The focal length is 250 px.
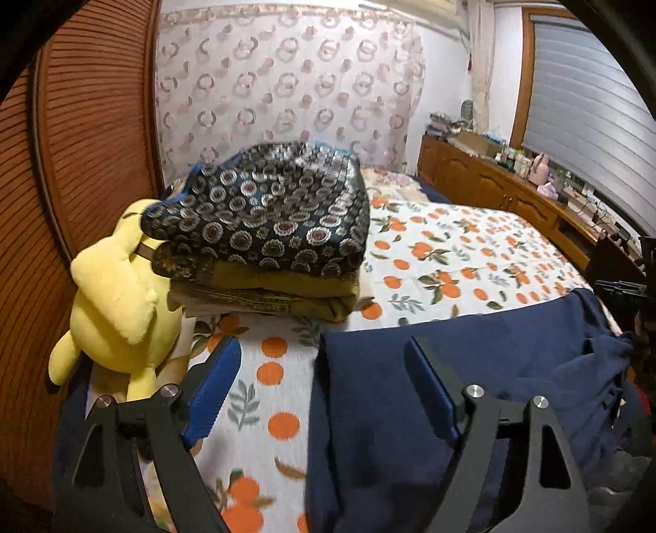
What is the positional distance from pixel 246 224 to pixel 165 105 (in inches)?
82.34

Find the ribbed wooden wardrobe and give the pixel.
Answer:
(82,144)

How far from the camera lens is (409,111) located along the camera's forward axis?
69.73 inches

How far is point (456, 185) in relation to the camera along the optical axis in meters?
1.709

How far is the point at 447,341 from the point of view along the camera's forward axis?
0.657 ft

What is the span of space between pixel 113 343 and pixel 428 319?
0.425 metres

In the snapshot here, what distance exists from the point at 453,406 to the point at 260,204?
8.17 inches

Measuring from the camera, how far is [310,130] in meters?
1.799

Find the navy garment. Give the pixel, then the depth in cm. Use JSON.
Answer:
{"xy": [472, 369], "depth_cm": 18.0}

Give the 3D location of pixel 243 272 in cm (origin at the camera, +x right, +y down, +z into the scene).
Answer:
(-5.9, -0.3, 18.1)

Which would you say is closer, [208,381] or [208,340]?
[208,381]

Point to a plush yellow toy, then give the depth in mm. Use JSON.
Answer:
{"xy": [115, 295], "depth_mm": 276}

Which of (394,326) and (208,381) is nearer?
(208,381)

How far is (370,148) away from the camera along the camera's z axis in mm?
1953

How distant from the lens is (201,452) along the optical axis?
0.120 meters

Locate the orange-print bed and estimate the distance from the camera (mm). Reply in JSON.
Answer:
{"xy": [472, 254], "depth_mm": 321}

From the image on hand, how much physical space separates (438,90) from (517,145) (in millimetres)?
872

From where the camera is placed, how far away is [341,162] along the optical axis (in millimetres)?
329

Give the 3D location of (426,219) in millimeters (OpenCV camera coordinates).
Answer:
(169, -92, 386)

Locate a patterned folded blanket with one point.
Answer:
(267, 213)

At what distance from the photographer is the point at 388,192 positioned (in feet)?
3.962
